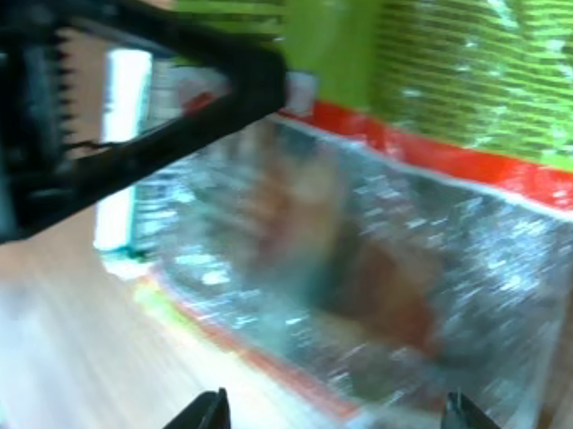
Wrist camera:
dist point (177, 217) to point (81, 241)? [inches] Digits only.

6.8

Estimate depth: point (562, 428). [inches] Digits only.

5.1

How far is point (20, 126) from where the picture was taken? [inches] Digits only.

5.0

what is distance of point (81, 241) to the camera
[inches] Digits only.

14.3

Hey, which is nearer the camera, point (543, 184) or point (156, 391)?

point (543, 184)

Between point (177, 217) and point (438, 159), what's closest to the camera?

point (438, 159)

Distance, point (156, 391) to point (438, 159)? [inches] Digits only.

8.6

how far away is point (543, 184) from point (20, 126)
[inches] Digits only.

4.7

